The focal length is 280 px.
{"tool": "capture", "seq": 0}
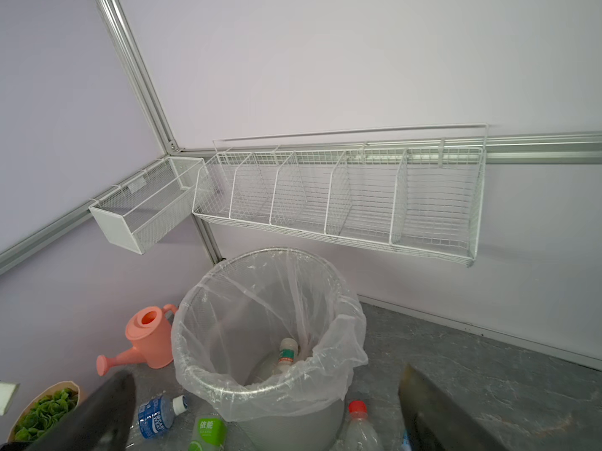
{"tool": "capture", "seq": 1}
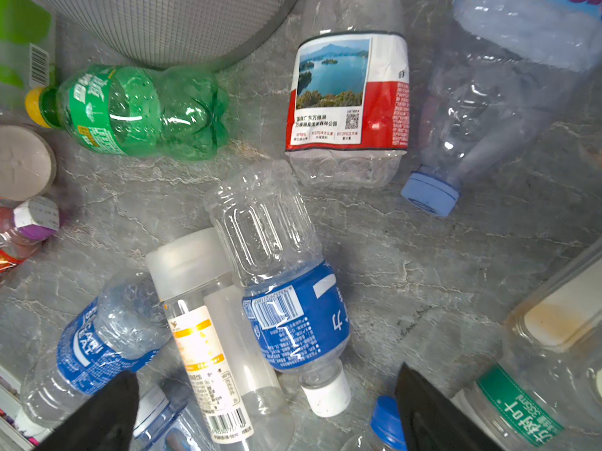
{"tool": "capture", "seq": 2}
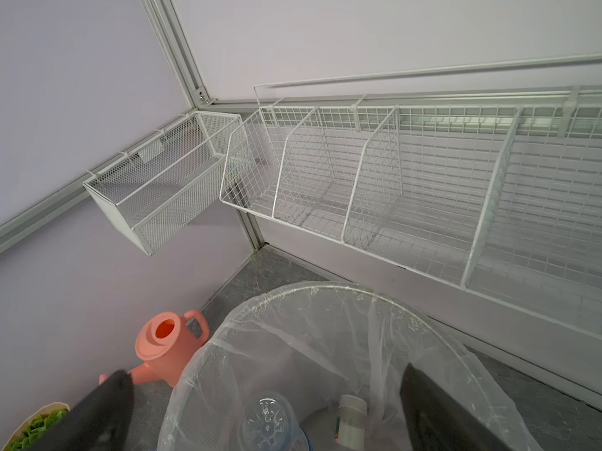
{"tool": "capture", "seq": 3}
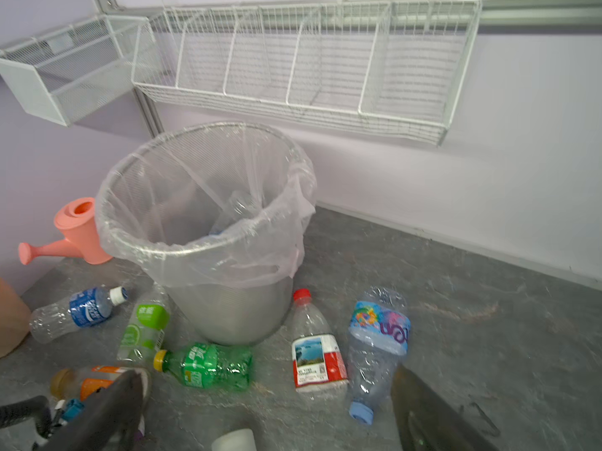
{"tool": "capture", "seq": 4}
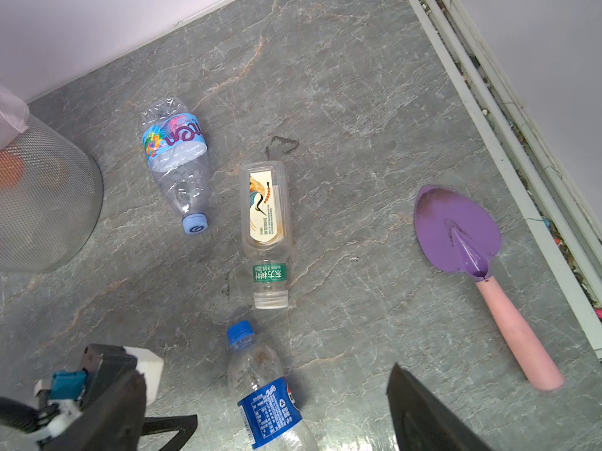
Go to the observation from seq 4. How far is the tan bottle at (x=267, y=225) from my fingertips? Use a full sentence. The tan bottle at (x=267, y=225) lies roughly 237 millimeters from the fingertips.
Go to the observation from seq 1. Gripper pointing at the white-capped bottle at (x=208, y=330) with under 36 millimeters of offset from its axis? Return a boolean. false
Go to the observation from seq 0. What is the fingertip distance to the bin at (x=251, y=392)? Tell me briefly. Distance from the fingertips to the bin at (x=251, y=392): 280 millimeters.
